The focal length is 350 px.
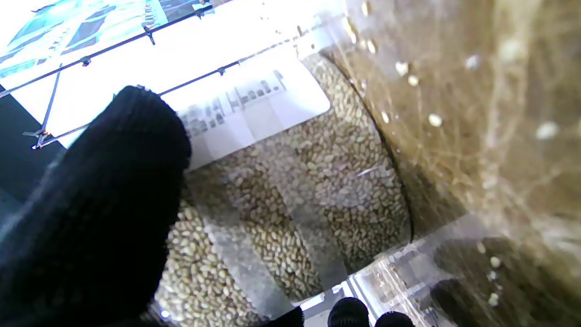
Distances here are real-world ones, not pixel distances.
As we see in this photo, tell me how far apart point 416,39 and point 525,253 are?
43 mm

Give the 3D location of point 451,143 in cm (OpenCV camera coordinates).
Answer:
(3.1, -0.4, 6.6)

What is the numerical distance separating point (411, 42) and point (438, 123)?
0.053 feet

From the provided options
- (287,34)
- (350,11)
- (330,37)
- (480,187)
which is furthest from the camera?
(287,34)

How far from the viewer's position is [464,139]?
0.061 m

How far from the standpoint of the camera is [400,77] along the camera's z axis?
0.245ft

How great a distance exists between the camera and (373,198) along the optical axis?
0.327 ft

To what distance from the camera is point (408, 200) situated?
0.336 ft

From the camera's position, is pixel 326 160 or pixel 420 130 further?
pixel 326 160

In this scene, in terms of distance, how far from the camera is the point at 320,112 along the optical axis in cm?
10.0

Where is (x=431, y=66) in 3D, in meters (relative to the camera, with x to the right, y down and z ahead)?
(0.025, -0.017, 0.062)

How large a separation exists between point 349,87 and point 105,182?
0.219ft

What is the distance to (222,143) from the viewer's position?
9.8 centimetres

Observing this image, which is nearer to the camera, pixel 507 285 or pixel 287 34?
pixel 507 285

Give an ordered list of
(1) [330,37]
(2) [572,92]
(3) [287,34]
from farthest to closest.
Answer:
1. (3) [287,34]
2. (1) [330,37]
3. (2) [572,92]

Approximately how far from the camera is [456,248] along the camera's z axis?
0.085 m

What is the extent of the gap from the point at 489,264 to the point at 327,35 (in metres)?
0.078

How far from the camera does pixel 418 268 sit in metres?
0.126

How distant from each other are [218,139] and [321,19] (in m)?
0.047

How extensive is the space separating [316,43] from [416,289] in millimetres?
106

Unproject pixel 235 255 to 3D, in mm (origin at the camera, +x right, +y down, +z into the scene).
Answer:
(-15, 25, 96)

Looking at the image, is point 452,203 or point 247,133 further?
point 247,133

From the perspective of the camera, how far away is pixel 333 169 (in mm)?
100
